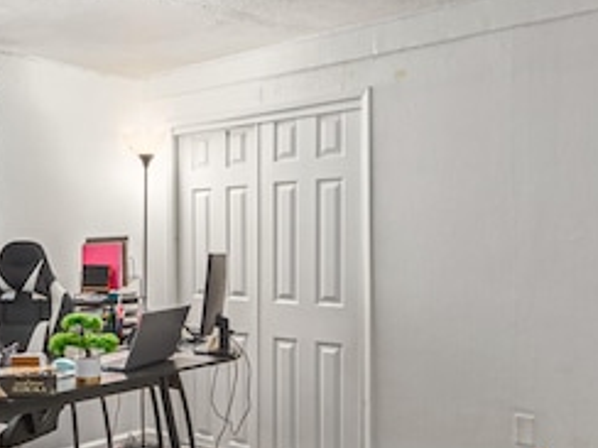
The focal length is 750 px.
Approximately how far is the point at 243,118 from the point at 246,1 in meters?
1.02

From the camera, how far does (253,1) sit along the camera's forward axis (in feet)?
11.7

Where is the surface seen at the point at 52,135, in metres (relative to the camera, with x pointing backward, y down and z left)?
(-4.30, -0.53, 1.46)

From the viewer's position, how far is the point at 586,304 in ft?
11.5

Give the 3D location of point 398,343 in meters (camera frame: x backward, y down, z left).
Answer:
(-3.93, 0.61, -0.46)

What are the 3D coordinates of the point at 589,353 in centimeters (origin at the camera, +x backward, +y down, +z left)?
(-348, 55, -117)

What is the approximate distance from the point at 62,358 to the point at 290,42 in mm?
2220

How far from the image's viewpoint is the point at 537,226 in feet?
11.8

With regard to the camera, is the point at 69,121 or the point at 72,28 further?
the point at 69,121

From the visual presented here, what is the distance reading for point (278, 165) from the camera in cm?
439

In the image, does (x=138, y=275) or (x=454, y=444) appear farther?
(x=138, y=275)

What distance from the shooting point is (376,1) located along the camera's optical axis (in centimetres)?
373

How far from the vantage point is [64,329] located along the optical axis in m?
3.34

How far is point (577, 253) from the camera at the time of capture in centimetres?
352

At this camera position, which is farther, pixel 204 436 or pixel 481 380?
pixel 204 436

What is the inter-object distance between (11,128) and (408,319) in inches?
92.8

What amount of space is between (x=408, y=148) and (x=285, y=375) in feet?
4.65

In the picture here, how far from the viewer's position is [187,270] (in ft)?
15.8

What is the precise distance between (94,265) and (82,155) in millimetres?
696

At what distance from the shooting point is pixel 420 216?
12.8 ft

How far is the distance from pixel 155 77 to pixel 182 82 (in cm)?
25
